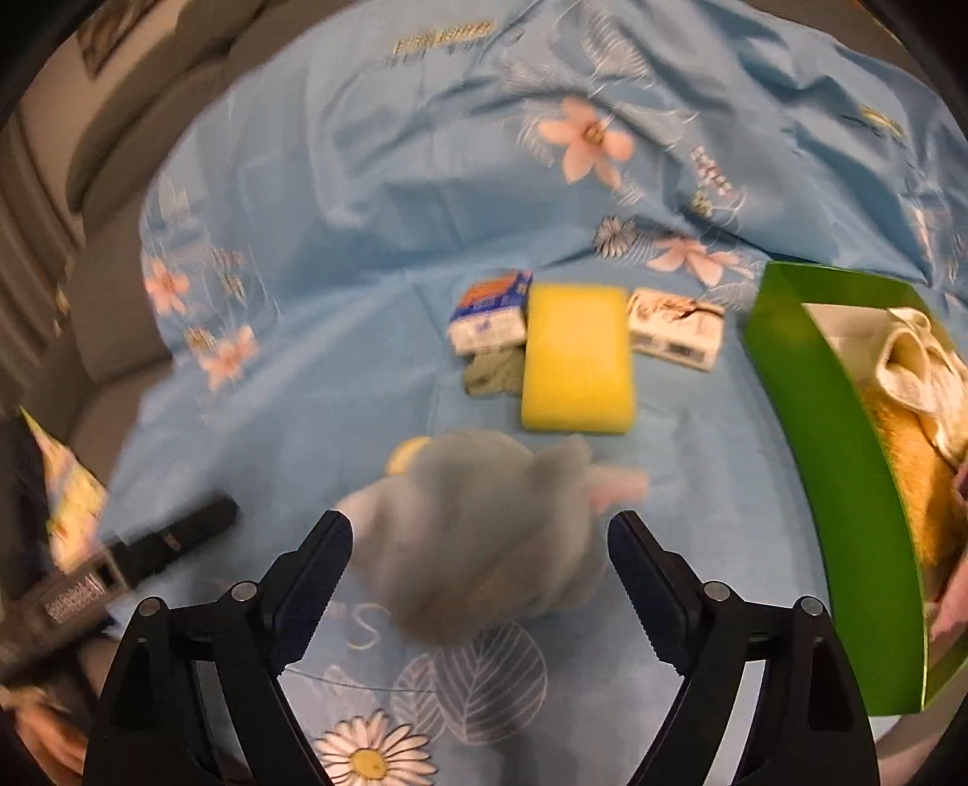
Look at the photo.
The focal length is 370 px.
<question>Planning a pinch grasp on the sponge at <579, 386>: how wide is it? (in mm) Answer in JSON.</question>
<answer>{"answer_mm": 62}</answer>
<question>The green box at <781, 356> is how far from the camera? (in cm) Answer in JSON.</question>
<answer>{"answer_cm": 17.8}</answer>
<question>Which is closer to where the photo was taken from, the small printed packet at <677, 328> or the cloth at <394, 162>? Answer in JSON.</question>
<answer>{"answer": "small printed packet"}</answer>
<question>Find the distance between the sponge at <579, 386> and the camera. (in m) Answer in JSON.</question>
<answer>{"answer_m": 0.202}</answer>
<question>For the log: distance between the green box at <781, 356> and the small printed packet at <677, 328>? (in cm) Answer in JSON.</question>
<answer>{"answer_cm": 7.6}</answer>
